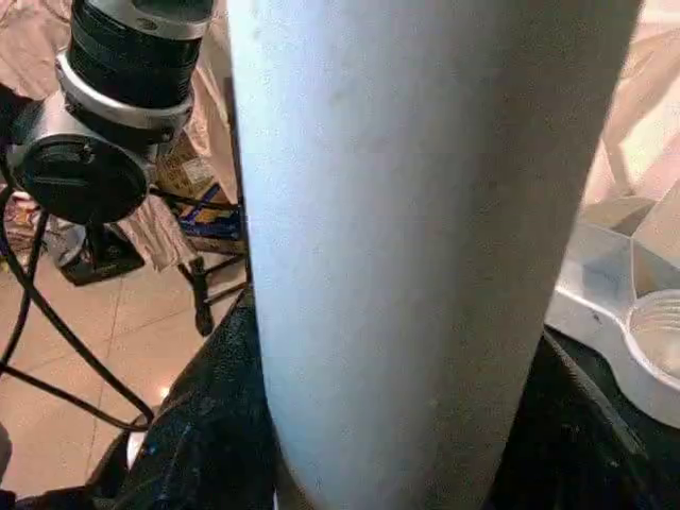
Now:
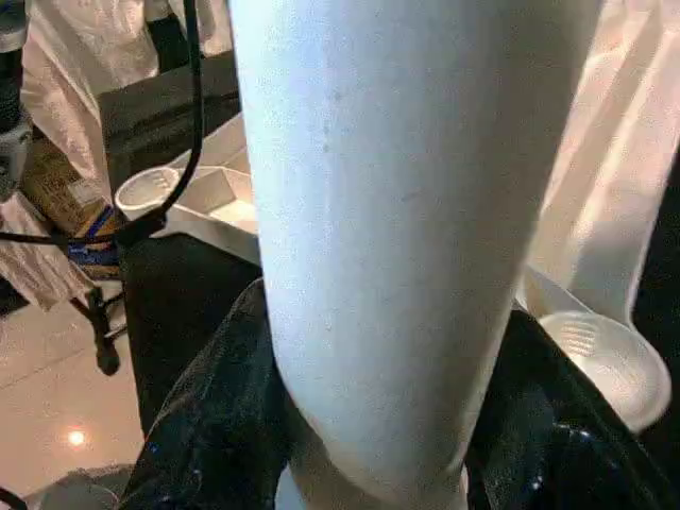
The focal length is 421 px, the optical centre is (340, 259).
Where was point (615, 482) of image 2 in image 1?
on the gripper
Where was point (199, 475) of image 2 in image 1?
on the gripper
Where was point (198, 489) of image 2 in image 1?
on the gripper
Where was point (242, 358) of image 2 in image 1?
on the gripper
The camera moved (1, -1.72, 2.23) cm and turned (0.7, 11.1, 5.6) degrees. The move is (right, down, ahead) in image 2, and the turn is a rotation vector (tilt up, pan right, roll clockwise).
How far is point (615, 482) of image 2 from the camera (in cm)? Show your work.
In image 1: it moves with the camera, so can't triangulate
Estimated depth ≈ 5.2 cm
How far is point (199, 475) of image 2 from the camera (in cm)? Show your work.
In image 1: it moves with the camera, so can't triangulate
Estimated depth ≈ 5.2 cm
